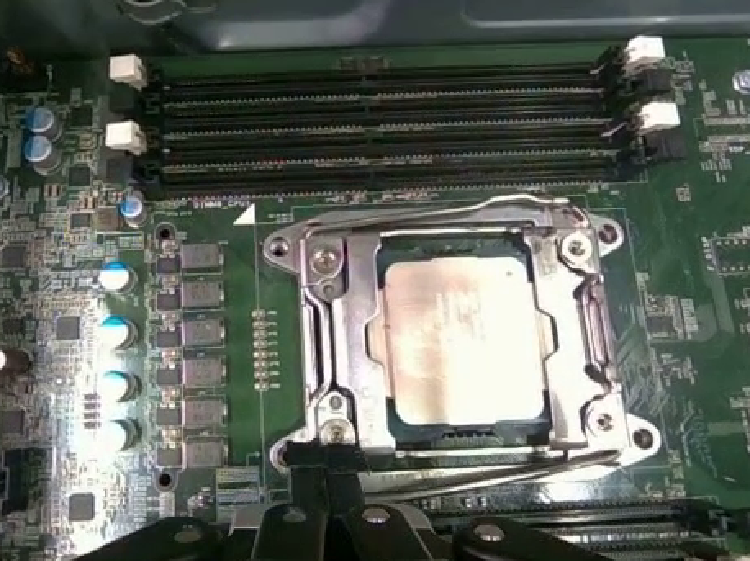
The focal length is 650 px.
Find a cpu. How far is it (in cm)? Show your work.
Location: (462, 344)
Edge pixels: (456, 255), (456, 424)
Size in pixels = 424 - 255 = 169 px
Physical size ~ 4.5 cm
Depth = focal length * physical size / size in pixels = 650 * 4.5 / 169 = 17.3 cm
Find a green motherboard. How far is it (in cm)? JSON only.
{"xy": [25, 313], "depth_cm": 18.2}
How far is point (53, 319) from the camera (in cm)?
18.1
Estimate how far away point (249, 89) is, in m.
0.196
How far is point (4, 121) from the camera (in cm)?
19.7
